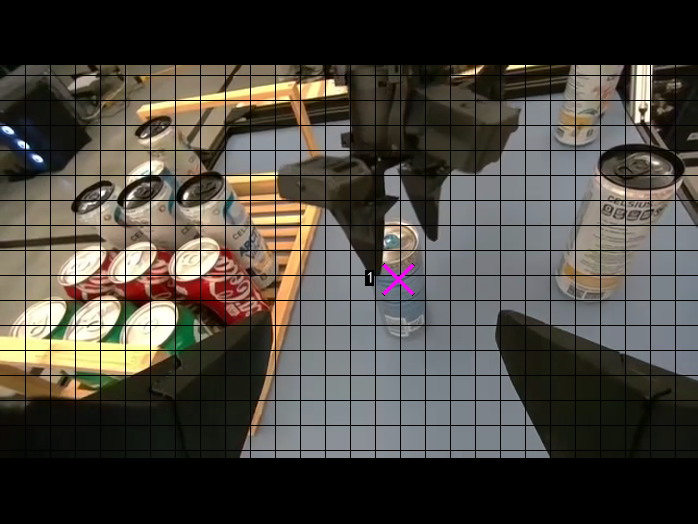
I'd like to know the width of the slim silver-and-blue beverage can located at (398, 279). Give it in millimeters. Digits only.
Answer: 48
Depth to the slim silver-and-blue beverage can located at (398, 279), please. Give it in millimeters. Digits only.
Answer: 302
